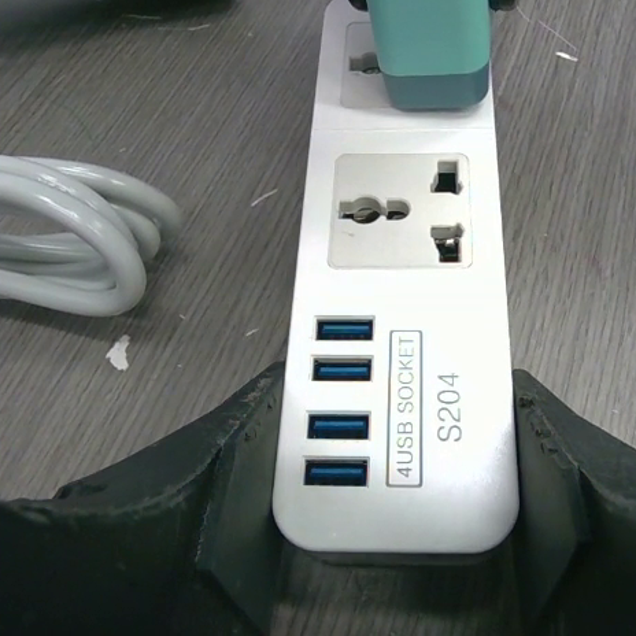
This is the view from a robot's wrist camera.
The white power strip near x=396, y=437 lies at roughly 12.0 cm from the camera.
